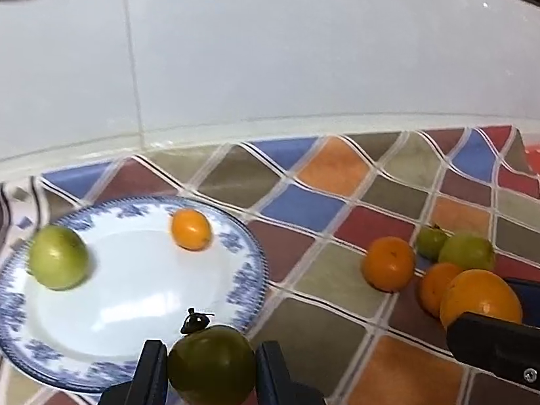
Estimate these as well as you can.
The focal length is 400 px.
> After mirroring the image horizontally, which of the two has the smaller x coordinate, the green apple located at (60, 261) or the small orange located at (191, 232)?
the small orange
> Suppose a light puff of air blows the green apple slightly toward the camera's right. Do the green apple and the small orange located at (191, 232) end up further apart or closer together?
closer together
